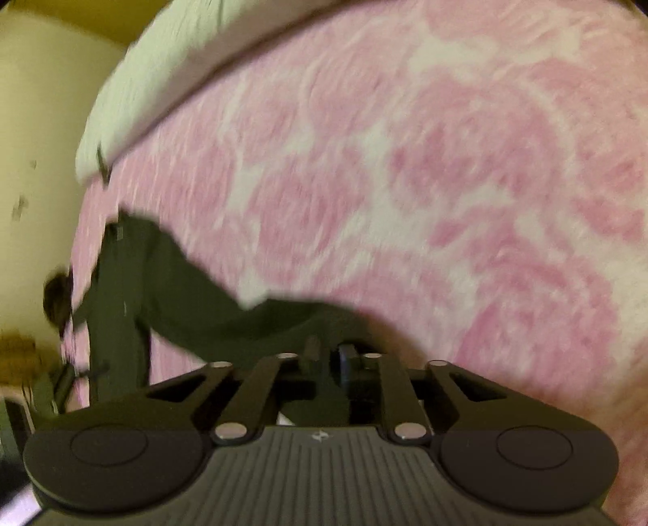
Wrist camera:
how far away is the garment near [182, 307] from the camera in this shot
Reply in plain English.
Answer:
Roughly 354 millimeters.
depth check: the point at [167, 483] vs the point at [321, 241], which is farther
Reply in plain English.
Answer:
The point at [321, 241], it's more distant.
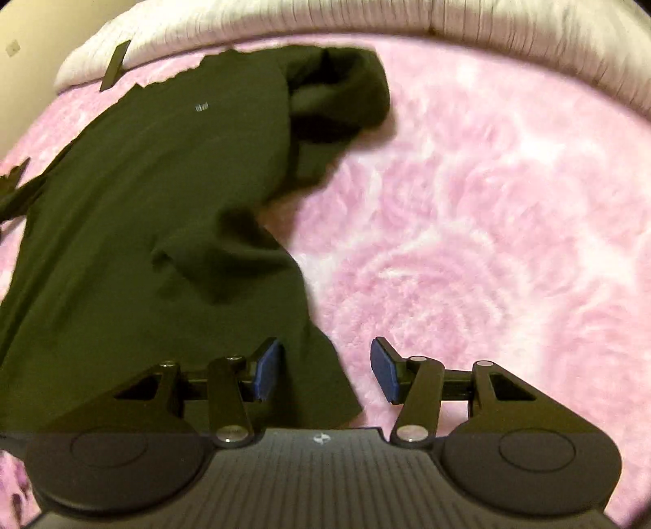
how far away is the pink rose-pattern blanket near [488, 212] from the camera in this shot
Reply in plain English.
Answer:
Roughly 230 millimeters.
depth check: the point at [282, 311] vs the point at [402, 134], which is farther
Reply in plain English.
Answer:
The point at [402, 134], it's more distant.
